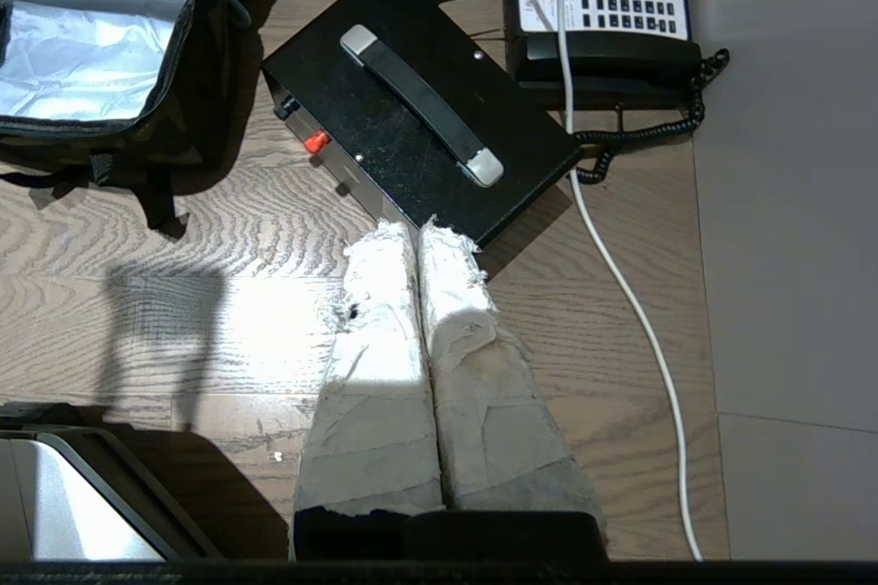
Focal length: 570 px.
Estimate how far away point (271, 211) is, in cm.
67.1
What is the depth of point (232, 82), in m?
0.683
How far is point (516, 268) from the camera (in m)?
0.652
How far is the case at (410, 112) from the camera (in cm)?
55.8
